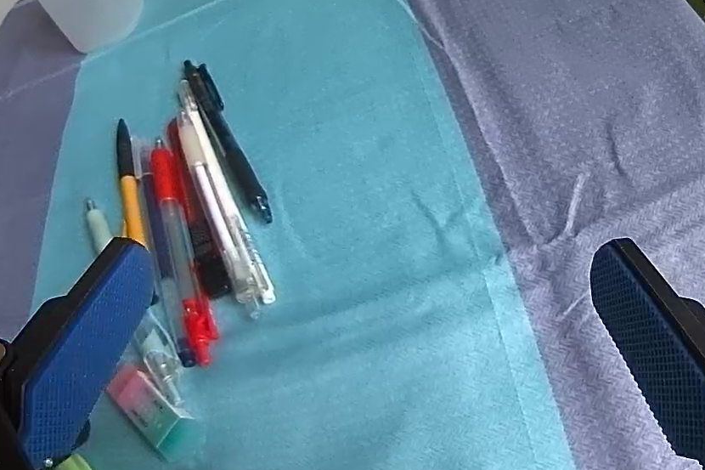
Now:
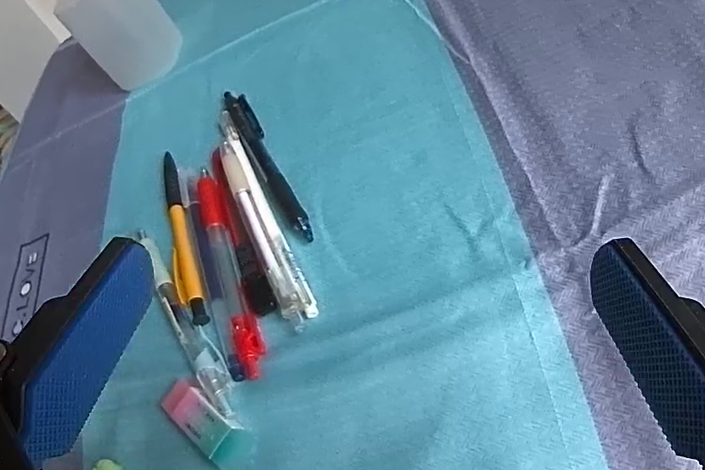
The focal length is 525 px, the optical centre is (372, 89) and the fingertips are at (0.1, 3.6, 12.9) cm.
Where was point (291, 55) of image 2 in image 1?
[255, 28]
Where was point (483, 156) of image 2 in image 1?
[454, 145]
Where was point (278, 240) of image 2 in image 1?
[234, 220]
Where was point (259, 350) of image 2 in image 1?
[211, 335]
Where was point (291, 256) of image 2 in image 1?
[248, 237]
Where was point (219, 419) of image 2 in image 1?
[167, 406]
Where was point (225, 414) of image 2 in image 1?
[174, 402]
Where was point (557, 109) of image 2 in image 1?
[533, 102]
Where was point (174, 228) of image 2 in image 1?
[125, 199]
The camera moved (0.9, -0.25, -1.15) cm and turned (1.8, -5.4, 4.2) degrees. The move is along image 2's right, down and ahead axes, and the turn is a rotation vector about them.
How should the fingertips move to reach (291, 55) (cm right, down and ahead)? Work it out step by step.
Same point in image 1: (255, 28)
Lens distortion: too large to triangulate
Estimated depth ≈ 35.5 cm
Right of the camera = (x - centre x) · depth / focal length = (291 - 372) · 35.5 / 525 = -5.5 cm
Down from the camera = (y - centre y) · depth / focal length = (55 - 89) · 35.5 / 525 = -2.3 cm
Offset = (right, down, depth) - fingertips = (-5.5, -2.3, 35.5) - (0.1, 3.6, 12.9) = (-5.6, -5.9, 22.6) cm
If I closed now, would that point be between the fingertips? no
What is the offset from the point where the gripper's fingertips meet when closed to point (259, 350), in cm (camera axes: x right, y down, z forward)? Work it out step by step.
Same point in image 1: (211, 335)
Lens distortion: too large to triangulate
Estimated depth ≈ 21.3 cm
Right of the camera ≈ -5.1 cm
Down from the camera ≈ 11.8 cm
Offset = (right, down, depth) - fingertips = (-5.1, 11.8, 21.3) - (0.1, 3.6, 12.9) = (-5.2, 8.2, 8.4) cm
If I closed now, would that point be between the fingertips? no
